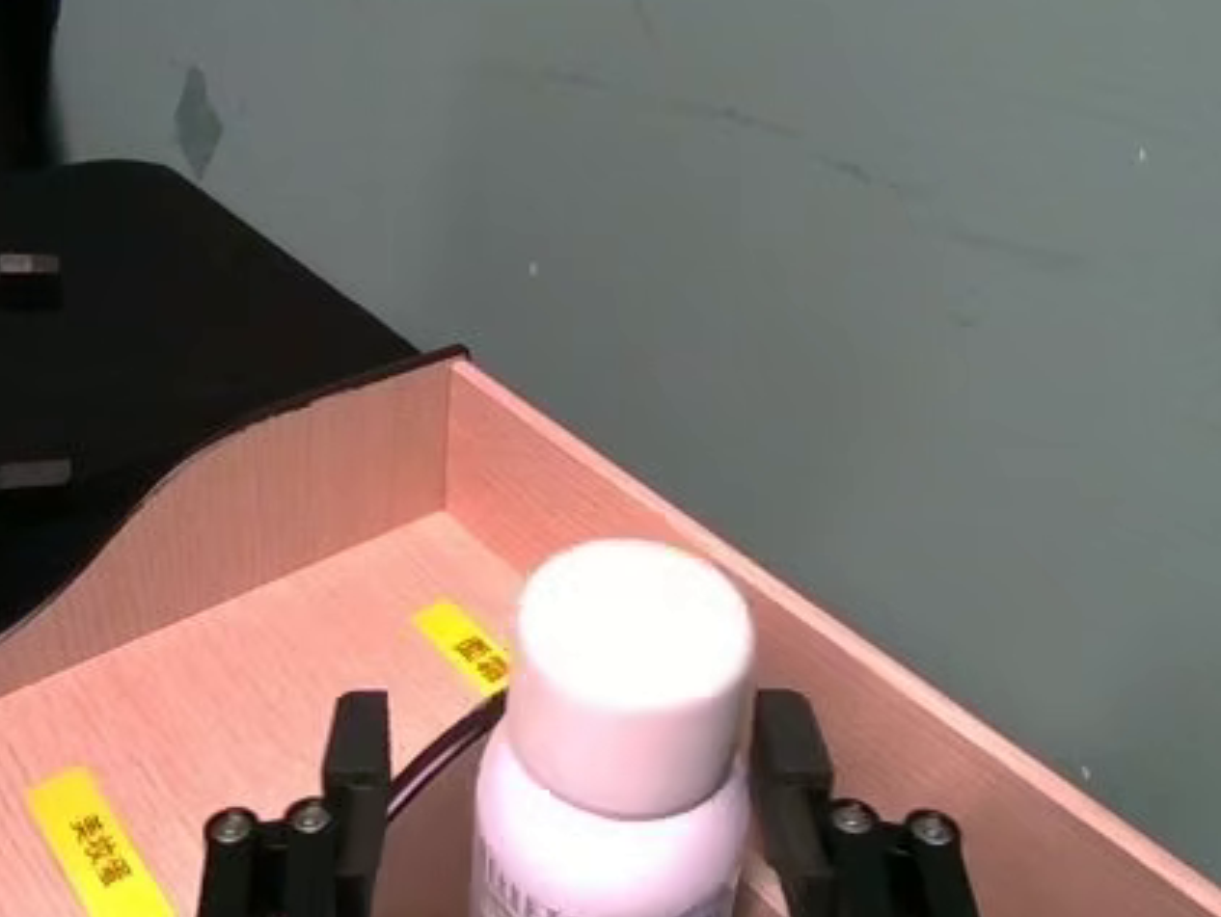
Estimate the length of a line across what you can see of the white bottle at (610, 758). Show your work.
True size ≈ 4.1 cm
Edge pixels: (486, 751), (743, 767)
Size in pixels = √((743 - 486)² + (767 - 751)²) = 257 px
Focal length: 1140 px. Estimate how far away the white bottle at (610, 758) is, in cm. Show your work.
Depth = focal length · true size / size in pixels = 1140 · 4.1 / 257 = 18.2 cm
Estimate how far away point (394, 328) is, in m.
0.632
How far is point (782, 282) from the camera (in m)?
0.412
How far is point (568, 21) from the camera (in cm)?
45.9
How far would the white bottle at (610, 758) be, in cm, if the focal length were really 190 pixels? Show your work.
Depth = focal length · true size / size in pixels = 190 · 4.1 / 257 = 3.0 cm
